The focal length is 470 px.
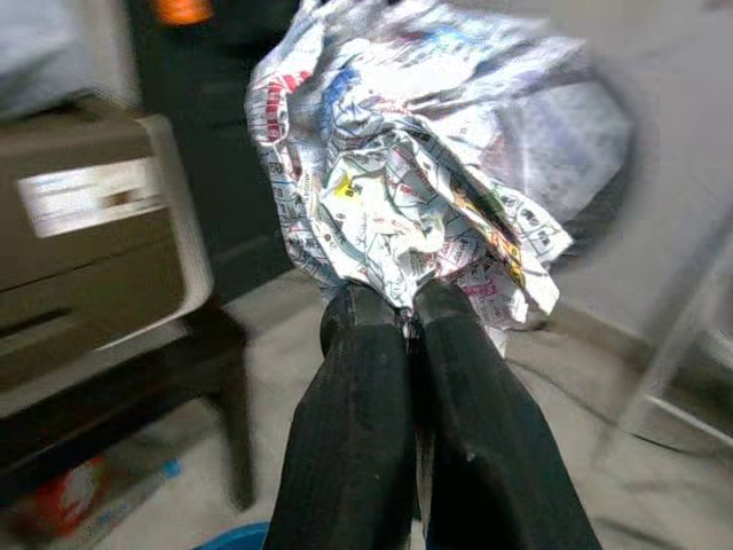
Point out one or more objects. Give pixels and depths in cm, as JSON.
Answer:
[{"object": "newspaper ball", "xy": [400, 173], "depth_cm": 10.0}]

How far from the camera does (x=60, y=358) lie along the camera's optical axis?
433 mm

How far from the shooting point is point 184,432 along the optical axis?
3.120 feet

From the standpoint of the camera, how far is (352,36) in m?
0.109

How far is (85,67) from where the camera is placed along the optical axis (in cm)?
48.9

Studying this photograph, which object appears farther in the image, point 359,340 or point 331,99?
point 331,99

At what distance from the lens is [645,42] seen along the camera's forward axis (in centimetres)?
96.9

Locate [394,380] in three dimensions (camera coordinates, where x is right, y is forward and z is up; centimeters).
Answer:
(0.4, 6.4, -1.5)

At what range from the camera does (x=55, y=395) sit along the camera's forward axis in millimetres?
511

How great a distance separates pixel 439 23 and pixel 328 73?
3.2cm

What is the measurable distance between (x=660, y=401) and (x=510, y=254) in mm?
1008

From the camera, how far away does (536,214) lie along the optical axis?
0.095 m

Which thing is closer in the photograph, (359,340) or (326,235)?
(359,340)

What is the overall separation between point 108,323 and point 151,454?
563 mm

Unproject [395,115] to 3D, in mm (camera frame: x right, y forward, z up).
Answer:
(7, 102, 34)

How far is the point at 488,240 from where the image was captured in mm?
96

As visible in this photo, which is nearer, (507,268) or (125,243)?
(507,268)

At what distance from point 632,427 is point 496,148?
1.136m
